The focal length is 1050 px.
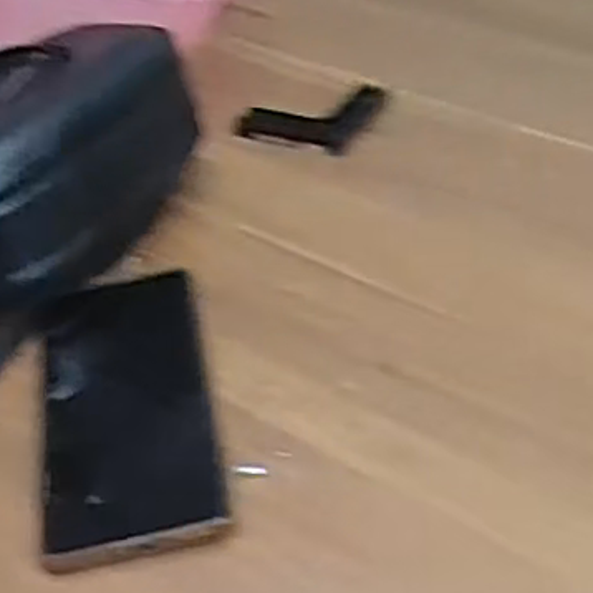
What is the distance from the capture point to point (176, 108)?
0.57 m

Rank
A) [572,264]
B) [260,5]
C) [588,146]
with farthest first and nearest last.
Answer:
[260,5] > [588,146] > [572,264]

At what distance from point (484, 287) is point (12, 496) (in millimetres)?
238

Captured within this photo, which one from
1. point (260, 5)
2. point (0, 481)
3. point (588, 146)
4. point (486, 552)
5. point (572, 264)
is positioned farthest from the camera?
point (260, 5)

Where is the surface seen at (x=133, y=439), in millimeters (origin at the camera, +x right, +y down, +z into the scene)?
(-129, 114, 833)

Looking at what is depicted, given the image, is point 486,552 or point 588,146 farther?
point 588,146

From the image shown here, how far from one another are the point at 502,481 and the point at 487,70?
0.35m

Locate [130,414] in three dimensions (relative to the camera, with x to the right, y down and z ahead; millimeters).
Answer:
(-132, 94, 833)

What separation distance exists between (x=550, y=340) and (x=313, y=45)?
32.6 cm

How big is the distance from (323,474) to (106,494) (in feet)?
1.43

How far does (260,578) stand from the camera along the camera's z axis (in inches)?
15.29

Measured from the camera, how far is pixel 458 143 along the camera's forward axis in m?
0.61

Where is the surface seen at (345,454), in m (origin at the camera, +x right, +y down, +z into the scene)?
(0.020, 0.065, 0.431)

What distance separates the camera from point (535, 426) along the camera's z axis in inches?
16.88

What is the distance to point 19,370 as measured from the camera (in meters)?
0.48

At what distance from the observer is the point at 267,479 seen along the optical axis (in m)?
0.42

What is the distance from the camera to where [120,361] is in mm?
831

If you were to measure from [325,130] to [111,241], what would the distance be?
16.0 centimetres

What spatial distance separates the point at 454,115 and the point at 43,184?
25.9cm

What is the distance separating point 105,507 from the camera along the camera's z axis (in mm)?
820

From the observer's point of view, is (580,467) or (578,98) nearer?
(580,467)

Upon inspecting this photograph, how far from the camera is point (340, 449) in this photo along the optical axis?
43.3cm
